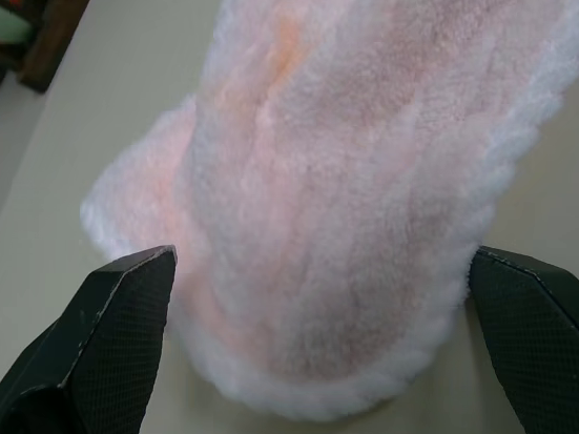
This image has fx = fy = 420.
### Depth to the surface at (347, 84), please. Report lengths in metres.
0.102

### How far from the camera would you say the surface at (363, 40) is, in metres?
0.099

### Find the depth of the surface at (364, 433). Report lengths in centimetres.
8.9

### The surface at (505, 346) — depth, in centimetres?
8.0

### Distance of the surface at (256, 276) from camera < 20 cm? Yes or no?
yes

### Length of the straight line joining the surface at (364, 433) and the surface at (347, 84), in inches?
3.2

